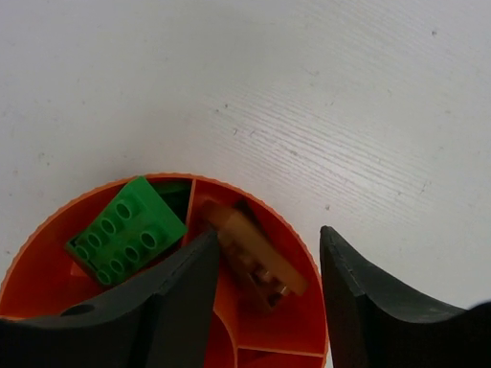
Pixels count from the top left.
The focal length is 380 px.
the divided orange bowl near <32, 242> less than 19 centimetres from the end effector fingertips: yes
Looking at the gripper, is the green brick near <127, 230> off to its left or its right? left
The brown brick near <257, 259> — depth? 18.0 centimetres
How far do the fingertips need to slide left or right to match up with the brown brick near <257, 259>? left: 0.6 centimetres
